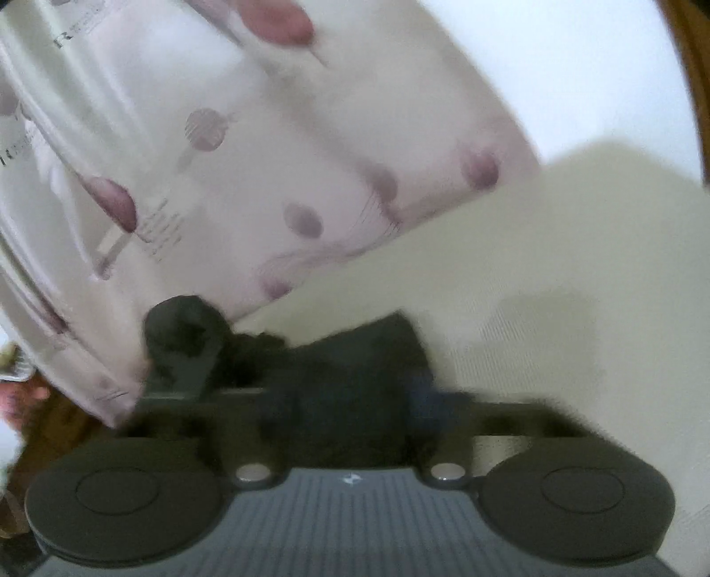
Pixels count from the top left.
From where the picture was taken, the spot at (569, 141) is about 0.403 m away.
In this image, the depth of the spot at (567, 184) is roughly 0.336 m.
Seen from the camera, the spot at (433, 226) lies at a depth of 0.466 m.
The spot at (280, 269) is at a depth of 0.622 m.
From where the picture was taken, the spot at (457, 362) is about 0.264 m away.
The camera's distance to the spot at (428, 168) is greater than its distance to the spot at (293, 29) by 0.136 m.
